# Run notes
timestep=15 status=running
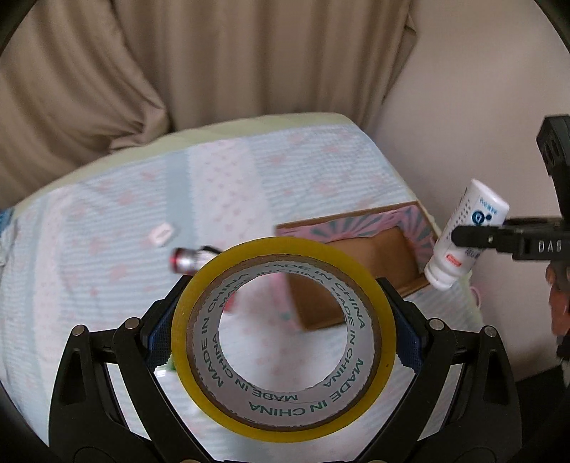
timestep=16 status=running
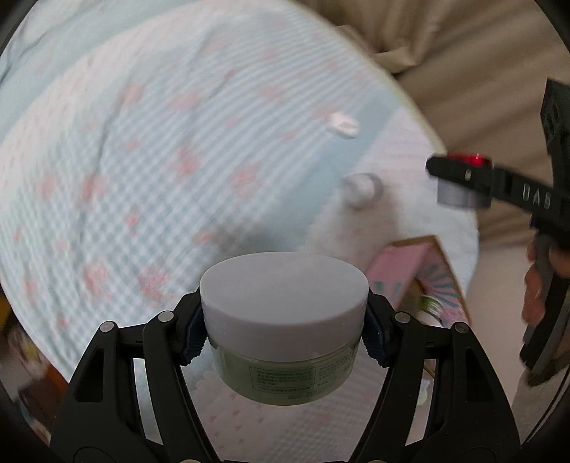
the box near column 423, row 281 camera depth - 15.6 inches
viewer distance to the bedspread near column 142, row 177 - 10.1 inches
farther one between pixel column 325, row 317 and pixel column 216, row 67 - Pixel column 216, row 67
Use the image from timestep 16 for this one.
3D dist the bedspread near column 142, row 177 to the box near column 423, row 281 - 21.9 inches
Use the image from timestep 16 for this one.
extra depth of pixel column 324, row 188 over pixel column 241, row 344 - 11.8 inches
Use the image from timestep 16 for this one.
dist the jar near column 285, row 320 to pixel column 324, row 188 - 12.6 inches
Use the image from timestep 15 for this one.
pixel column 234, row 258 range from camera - 3.3 inches
